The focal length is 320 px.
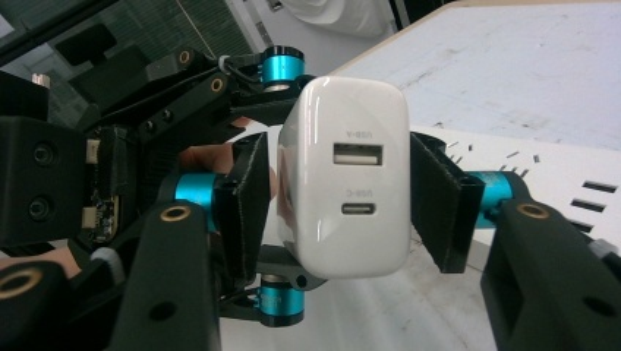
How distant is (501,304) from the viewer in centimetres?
7.1

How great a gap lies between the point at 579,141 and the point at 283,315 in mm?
244

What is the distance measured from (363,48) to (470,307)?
6.039ft

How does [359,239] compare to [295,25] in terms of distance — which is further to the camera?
[295,25]

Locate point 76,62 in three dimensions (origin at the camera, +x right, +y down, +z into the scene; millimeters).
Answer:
(-1578, -773, 2135)

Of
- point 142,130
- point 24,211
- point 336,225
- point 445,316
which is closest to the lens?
point 336,225

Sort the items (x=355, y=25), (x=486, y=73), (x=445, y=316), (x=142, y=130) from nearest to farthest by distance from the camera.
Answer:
1. (x=142, y=130)
2. (x=445, y=316)
3. (x=486, y=73)
4. (x=355, y=25)

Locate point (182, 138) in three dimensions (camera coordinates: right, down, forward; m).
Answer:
(-0.054, -0.016, 0.134)

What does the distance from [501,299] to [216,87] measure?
112 mm

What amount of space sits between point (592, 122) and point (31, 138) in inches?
12.96

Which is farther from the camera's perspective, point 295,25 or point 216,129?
point 295,25

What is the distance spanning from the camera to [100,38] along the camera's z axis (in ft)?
7.069

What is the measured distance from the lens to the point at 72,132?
0.121 m

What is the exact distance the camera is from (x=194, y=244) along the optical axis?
0.198ft

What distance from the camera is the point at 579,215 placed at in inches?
6.10

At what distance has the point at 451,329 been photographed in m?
0.170

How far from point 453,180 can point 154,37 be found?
2.622m

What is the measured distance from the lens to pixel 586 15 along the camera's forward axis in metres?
0.347

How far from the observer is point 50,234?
11.4 centimetres

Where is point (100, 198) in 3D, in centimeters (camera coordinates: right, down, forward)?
(-8.5, 0.9, 12.8)

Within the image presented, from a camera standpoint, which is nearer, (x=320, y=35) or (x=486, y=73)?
(x=486, y=73)

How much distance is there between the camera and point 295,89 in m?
0.108

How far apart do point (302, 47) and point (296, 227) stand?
1942mm
